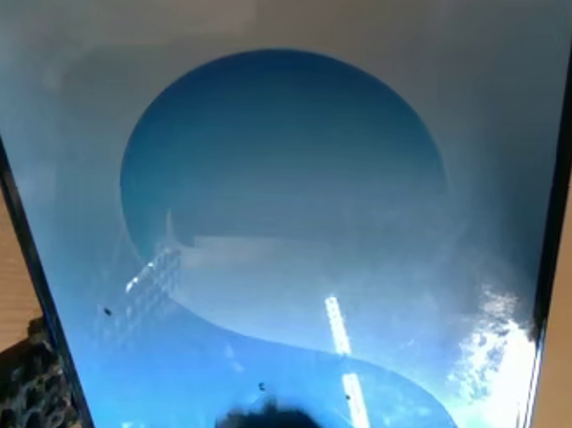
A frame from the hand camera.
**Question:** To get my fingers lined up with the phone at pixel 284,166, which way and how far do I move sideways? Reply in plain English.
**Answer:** The side offset from the fingertips to the phone at pixel 284,166 works out to 6 mm to the left.

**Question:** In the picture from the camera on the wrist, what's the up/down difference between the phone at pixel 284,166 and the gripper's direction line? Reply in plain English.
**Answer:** In the wrist camera image, the vertical offset of the phone at pixel 284,166 from the gripper's pointing line is 39 mm up.

